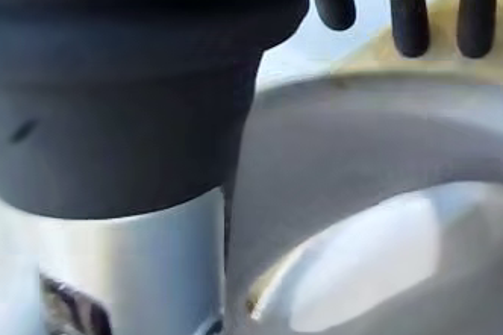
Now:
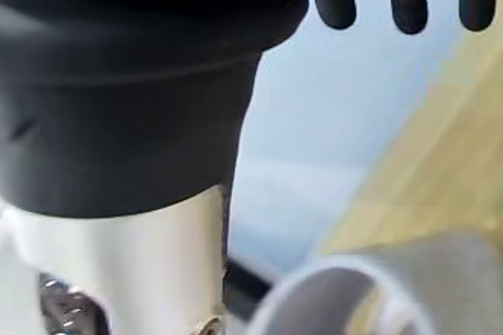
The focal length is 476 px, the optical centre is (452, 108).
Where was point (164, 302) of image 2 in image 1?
on the gripper
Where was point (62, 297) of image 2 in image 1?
on the gripper
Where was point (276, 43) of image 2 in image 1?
on the gripper
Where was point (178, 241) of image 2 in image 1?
on the gripper
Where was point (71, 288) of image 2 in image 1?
on the gripper
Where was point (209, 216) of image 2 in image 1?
on the gripper
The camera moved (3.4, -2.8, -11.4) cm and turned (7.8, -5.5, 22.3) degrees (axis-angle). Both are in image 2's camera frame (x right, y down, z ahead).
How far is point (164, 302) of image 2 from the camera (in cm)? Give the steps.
Same point in image 1: it moves with the camera, so can't triangulate
Estimated depth ~ 7.3 cm
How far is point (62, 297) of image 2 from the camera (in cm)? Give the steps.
Same point in image 1: it moves with the camera, so can't triangulate
Estimated depth ~ 6.8 cm
